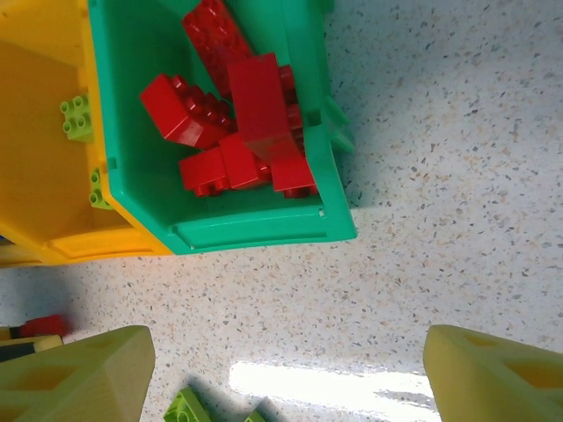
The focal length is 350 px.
Q1. Would it be false to say the red studded plastic brick seen at (220,43) is to the right of the lime green brick seen at (76,127) from the camera's view?
A1. no

Q2. With a gradient filter shading the lower part of the frame, which of the lime green brick seen at (76,127) or the red studded plastic brick seen at (220,43) receives heavier shading?
A2. the lime green brick

Q3. If an object at the centre and the lime green brick seen at (76,127) were listed from left to right, would the lime green brick seen at (76,127) be listed before or after the centre object?
A3. before

Q4. In pixel coordinates with the origin at the top-left and y increasing downward, which has the larger y value: the lime green brick seen at (76,127) or the red studded plastic brick seen at (220,43)?
A4. the lime green brick

Q5. Suppose the red studded plastic brick seen at (220,43) stays put and the gripper edges right from the camera's view. Does the gap between them shrink?
A5. no

Q6. Suppose a robot drags the green rectangular plastic bin seen at (142,41) a little to the right. Relative to the image, is that toward the centre or away from the centre?
A6. toward the centre

